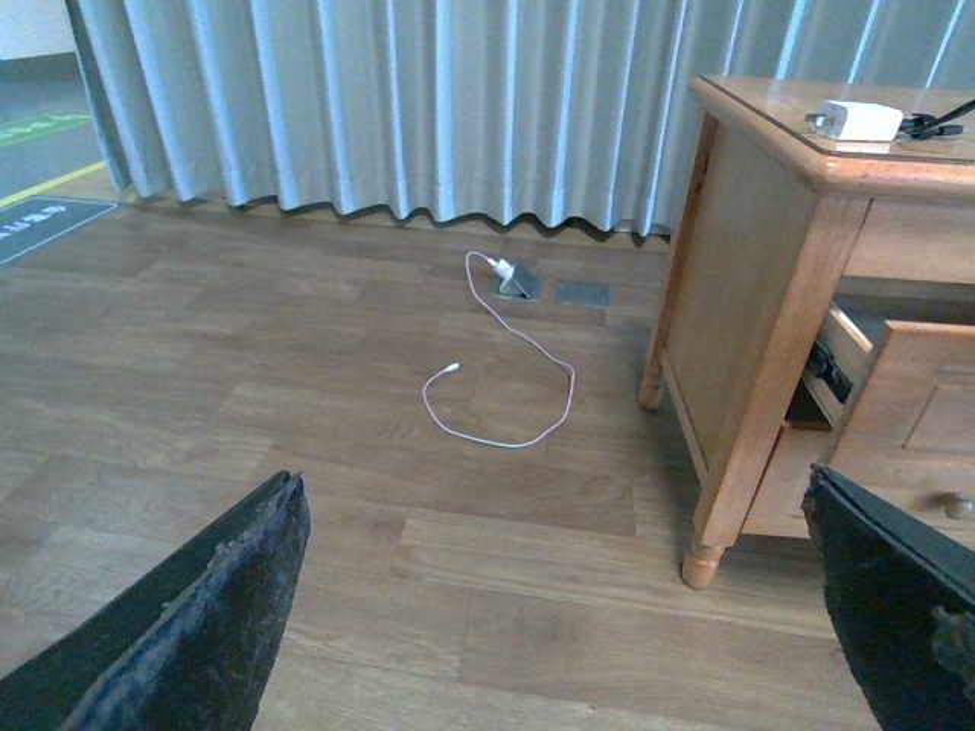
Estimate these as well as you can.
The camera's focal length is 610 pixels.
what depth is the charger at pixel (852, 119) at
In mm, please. Around 446 mm
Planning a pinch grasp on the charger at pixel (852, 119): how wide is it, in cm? Around 2.9 cm
